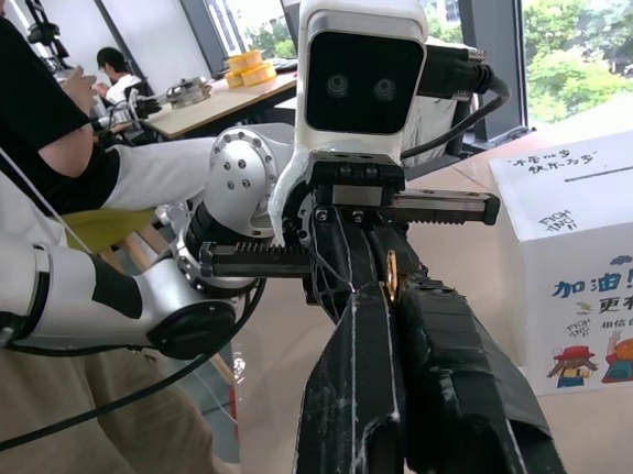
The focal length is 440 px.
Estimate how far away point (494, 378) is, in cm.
6.1
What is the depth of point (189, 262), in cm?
32.8
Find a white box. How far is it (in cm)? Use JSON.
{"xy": [602, 241], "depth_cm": 26.3}
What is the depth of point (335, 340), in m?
0.071
